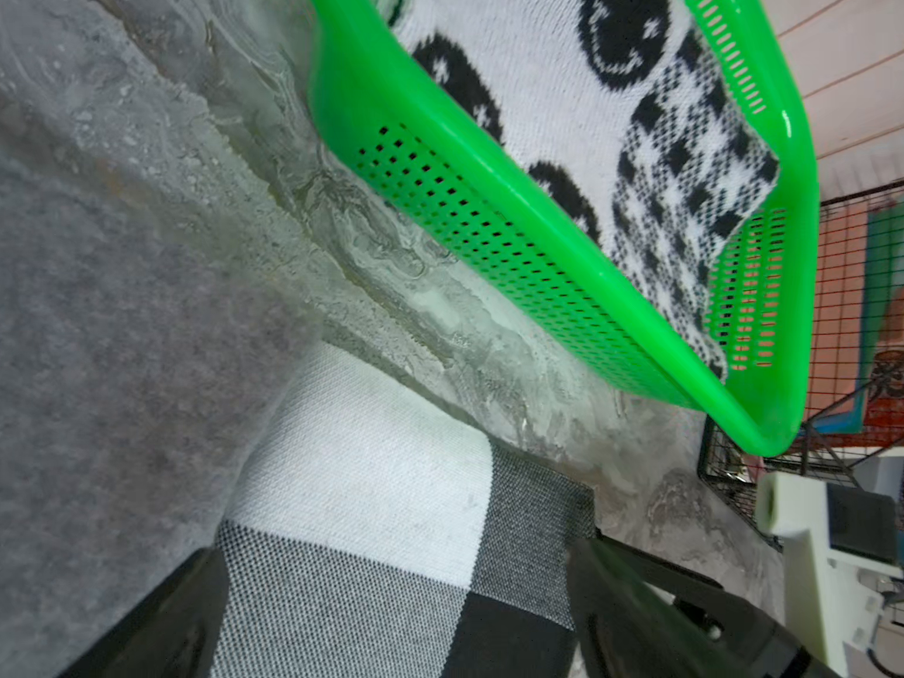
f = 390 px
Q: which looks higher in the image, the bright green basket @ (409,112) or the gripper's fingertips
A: the bright green basket @ (409,112)
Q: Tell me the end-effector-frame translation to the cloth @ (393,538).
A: 0.2 cm to the left, 7.0 cm down and 5.8 cm forward
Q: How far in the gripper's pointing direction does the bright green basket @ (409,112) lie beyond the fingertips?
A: around 6.8 cm
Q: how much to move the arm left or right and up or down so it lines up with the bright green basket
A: 0.3 cm to the right and 9.0 cm up
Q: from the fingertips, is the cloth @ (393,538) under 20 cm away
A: yes
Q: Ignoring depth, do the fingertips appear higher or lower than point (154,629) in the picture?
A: higher
